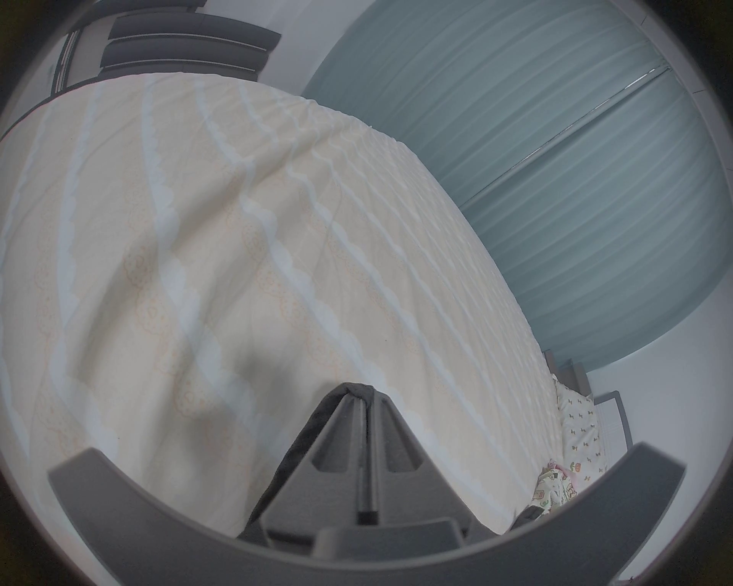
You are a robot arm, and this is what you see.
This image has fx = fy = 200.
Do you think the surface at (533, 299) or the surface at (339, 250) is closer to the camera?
surface at (339, 250)
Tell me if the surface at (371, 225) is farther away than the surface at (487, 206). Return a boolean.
False
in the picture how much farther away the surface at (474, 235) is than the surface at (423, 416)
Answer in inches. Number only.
25.3
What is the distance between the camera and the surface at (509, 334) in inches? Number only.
19.1
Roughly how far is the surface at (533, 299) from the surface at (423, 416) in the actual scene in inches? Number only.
56.3
